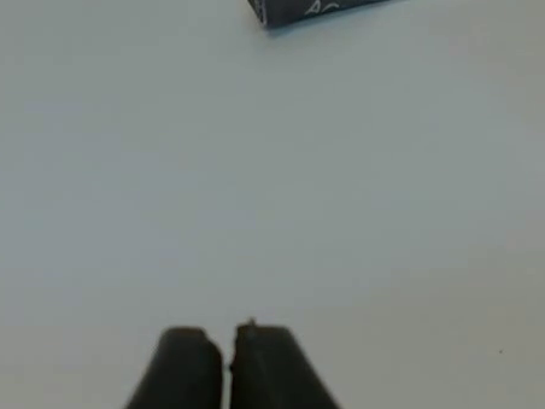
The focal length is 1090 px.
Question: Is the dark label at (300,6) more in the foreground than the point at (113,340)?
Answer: no

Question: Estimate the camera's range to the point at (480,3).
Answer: Around 39.1 cm.

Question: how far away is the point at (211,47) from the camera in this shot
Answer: It's 38.3 cm away.

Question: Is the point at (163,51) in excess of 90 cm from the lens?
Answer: no

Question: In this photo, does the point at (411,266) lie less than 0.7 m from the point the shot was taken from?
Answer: yes

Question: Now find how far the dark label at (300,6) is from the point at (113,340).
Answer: The distance is about 14.9 cm.

